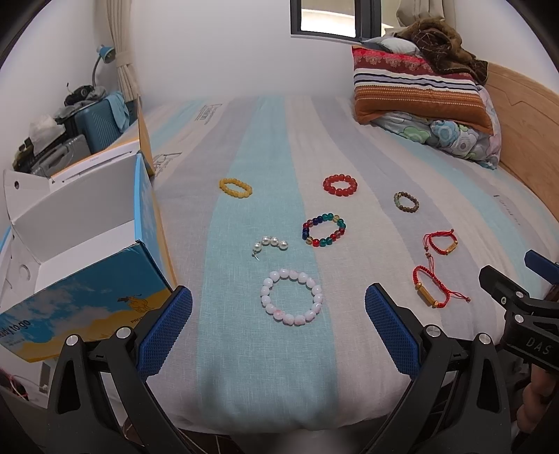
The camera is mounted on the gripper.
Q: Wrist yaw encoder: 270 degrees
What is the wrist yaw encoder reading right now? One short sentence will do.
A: The wrist yaw encoder reads 270 degrees.
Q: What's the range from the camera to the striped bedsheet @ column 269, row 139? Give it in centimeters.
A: 62.4 cm
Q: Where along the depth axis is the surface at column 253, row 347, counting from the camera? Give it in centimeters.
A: 19.4 cm
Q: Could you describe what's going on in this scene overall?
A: Several bracelets and small pieces of jewellery are spread out on a bed with a striped sheet. An open cardboard box stands on the left, and a pillow and blankets are piled near the wooden headboard. Black gripper fingers reach in from the bottom of the view.
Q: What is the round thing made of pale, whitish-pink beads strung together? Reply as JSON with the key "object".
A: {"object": "beaded bracelet"}
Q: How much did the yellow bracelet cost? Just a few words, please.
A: Can't tell from a photo.
